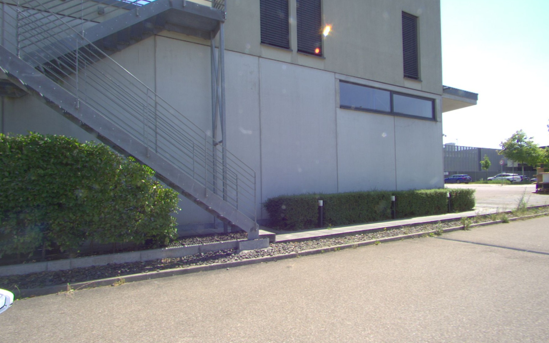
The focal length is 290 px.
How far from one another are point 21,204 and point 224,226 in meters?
4.49

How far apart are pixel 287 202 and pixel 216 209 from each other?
2390mm

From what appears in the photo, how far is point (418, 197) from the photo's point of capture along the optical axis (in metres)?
10.00

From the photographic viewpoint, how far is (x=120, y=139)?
4.95 m

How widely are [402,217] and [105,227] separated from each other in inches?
340

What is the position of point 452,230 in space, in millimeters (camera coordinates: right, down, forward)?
(5056, 1612, 8300)

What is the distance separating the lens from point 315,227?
26.8 ft

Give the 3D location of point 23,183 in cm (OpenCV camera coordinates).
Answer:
(-363, 17, 426)

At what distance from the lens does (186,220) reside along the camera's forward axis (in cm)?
756

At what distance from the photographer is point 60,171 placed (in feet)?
14.7

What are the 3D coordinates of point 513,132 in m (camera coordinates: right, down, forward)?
(31.34, -4.87, 38.76)

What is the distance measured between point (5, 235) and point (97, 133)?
213cm

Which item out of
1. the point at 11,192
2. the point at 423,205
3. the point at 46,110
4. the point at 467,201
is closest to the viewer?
the point at 11,192

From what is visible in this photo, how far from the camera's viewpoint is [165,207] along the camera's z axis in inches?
205

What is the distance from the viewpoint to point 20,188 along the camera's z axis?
425 centimetres

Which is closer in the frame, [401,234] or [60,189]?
[60,189]

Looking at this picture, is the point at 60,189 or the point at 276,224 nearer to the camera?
the point at 60,189

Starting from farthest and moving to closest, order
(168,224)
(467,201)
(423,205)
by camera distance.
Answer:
1. (467,201)
2. (423,205)
3. (168,224)

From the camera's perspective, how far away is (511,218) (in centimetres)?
986

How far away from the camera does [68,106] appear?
15.1ft

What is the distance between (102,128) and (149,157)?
2.69ft

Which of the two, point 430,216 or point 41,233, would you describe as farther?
point 430,216

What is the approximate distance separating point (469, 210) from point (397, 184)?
315 cm
